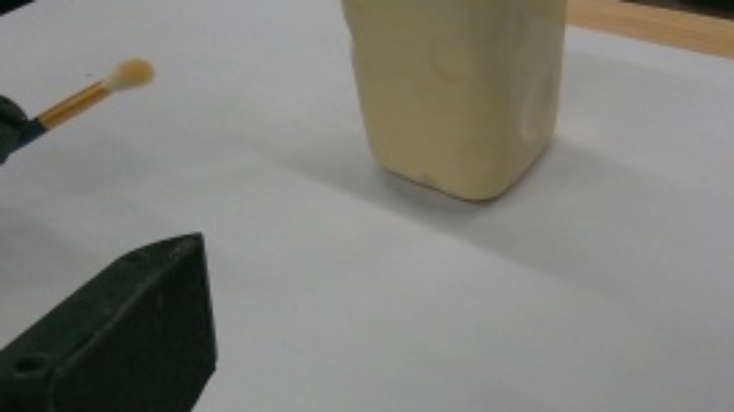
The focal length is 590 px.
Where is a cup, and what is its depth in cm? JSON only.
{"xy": [448, 110], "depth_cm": 25.0}
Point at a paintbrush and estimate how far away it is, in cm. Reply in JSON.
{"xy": [129, 75], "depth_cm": 24.1}
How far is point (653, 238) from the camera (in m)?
0.266
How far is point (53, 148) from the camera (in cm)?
36.1
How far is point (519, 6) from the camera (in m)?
0.226
